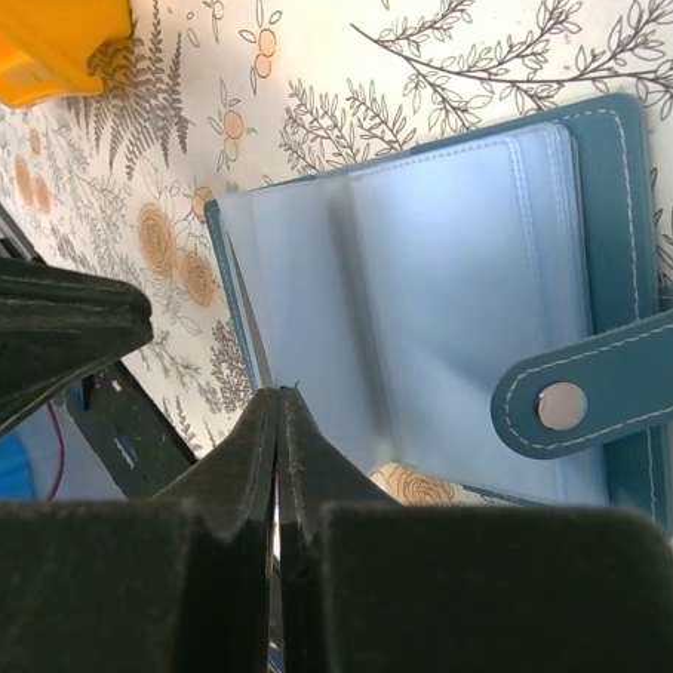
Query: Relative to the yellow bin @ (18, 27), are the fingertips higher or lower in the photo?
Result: Lower.
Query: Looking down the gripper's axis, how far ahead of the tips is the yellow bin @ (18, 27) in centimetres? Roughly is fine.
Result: 16 centimetres.
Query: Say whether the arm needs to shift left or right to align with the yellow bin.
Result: Left.
